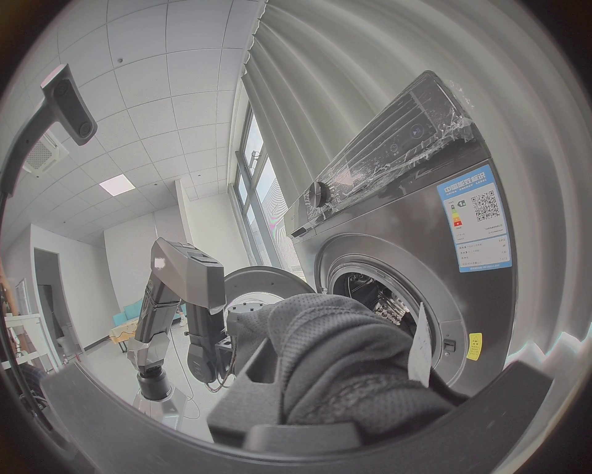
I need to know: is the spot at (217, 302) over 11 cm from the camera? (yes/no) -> Yes.
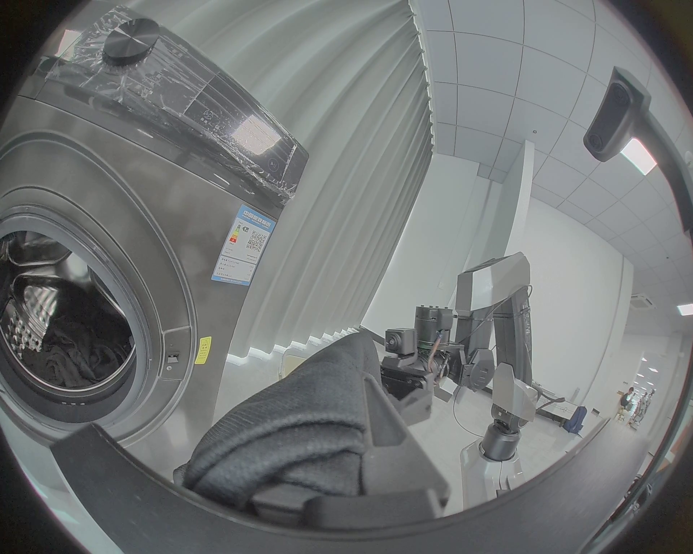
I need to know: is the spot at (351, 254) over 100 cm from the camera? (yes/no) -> Yes.
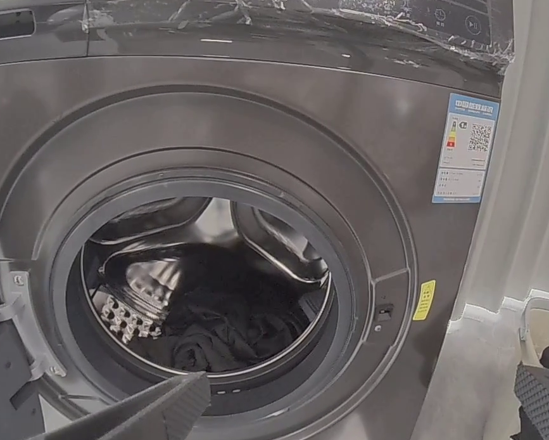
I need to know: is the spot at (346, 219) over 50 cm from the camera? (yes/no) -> No.
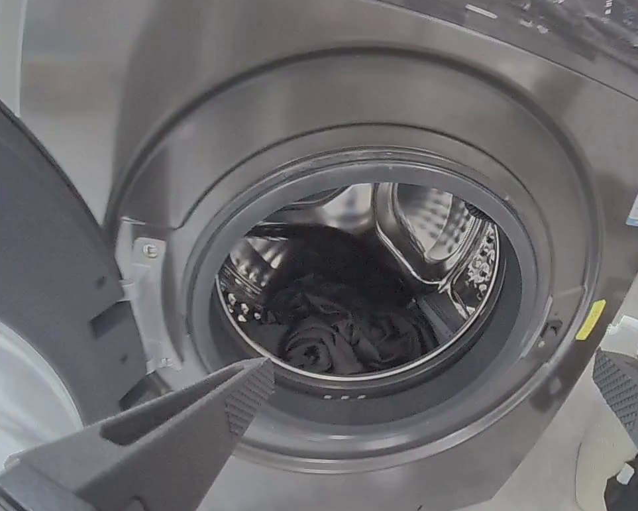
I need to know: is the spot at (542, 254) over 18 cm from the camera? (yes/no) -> Yes.
